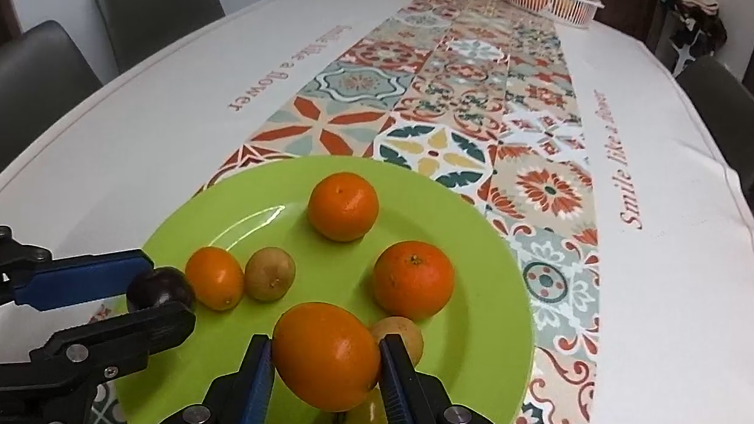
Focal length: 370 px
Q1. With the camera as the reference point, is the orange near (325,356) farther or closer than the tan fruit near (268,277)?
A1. closer

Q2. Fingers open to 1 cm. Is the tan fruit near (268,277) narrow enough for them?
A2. no

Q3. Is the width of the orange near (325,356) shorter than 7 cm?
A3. yes

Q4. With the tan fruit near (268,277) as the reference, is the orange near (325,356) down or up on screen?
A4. down

